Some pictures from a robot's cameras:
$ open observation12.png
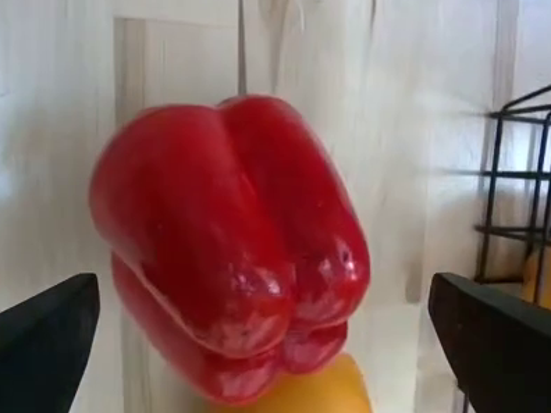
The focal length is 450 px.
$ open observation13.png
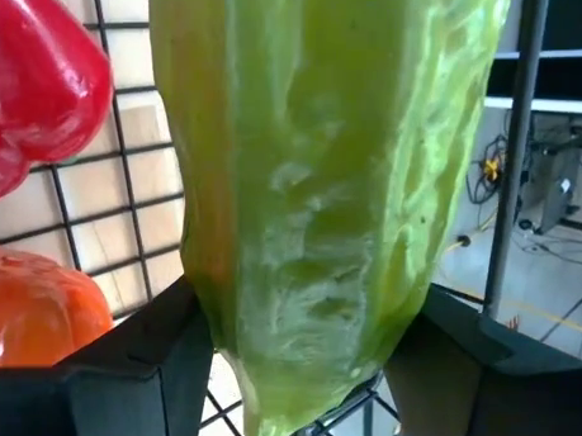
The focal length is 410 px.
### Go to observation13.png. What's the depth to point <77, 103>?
10.2 centimetres.

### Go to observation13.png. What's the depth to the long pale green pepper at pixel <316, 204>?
6.3 centimetres.

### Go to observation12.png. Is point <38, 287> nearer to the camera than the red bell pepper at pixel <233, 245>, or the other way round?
The red bell pepper at pixel <233, 245>.

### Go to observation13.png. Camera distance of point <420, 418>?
8.1 centimetres.

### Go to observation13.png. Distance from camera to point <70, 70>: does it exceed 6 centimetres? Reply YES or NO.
YES.

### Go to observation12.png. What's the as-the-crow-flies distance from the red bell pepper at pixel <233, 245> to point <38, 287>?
9.0 centimetres.

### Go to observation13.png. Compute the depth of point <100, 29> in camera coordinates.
15.6 centimetres.

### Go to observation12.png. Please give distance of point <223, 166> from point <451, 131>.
13.7 centimetres.

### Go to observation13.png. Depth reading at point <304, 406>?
9.2 centimetres.

